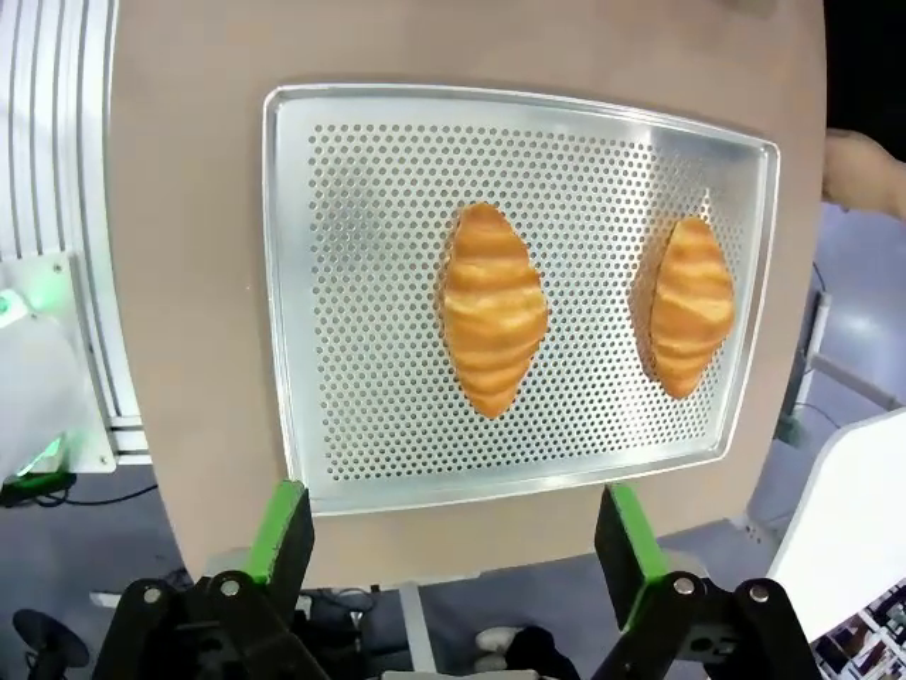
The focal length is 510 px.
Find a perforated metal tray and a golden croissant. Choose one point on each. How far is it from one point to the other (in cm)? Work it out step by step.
Perforated metal tray: at (373, 166), depth ≈ 30.9 cm
Golden croissant: at (491, 303), depth ≈ 31.1 cm
Difference across the image ≈ 11.6 cm
Depth difference = 31.1 - 30.9 = 0.2 cm
Straight-line distance = √(difference across the image² + depth difference²) = √(11.6² + 0.2²) = 11.6 cm
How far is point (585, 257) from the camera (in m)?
0.362
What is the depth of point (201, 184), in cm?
28.9
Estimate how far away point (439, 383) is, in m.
0.372
